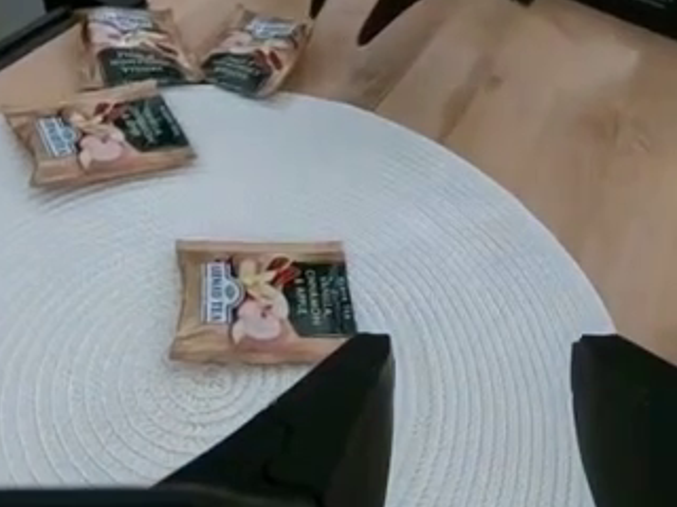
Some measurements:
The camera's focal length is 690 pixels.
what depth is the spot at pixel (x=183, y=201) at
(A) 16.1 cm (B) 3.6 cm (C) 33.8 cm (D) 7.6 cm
(C) 33.8 cm
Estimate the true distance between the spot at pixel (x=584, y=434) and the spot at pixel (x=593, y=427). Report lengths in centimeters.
0.4 cm
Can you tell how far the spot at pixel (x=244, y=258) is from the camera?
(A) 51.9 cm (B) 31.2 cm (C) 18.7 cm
(B) 31.2 cm
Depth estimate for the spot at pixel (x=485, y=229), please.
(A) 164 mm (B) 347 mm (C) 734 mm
(B) 347 mm
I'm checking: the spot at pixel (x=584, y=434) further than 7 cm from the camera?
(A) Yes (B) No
(A) Yes
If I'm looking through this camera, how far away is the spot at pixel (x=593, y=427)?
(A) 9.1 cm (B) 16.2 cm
(A) 9.1 cm
